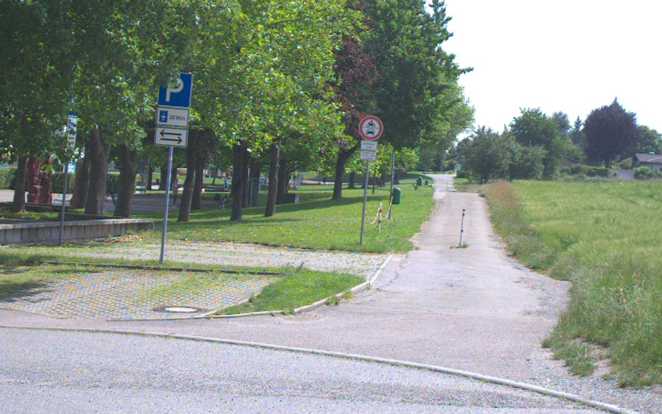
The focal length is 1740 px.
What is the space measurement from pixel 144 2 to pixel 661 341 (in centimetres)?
1325

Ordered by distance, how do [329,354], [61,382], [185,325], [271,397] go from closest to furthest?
[271,397] → [61,382] → [329,354] → [185,325]

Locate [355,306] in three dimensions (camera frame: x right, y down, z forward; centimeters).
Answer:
(36, 149, 2611)

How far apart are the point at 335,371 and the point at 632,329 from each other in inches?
156

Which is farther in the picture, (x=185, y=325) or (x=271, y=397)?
(x=185, y=325)

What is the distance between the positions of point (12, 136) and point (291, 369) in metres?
14.8

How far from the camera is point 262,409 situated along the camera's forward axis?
1339cm

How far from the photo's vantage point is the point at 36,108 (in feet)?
97.1

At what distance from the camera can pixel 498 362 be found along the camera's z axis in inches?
685

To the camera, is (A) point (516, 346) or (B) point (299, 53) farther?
(B) point (299, 53)

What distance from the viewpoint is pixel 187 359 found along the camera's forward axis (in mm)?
17771

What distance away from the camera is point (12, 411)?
1306cm

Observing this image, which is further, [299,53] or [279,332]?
[299,53]

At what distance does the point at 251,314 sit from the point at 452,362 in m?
6.86

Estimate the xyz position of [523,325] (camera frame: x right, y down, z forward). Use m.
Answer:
(2.54, 1.54, 22.78)

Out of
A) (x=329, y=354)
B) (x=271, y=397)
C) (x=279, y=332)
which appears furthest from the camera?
(x=279, y=332)

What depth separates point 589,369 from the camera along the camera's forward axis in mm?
16295

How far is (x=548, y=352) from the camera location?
19009 millimetres

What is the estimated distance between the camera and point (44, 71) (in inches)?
1064

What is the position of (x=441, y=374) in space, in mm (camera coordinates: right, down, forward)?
(1050, 1584, 16504)

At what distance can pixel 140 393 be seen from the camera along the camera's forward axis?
14.4m

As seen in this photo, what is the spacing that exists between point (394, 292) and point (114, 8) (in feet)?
23.4

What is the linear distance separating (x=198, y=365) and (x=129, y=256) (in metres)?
16.9
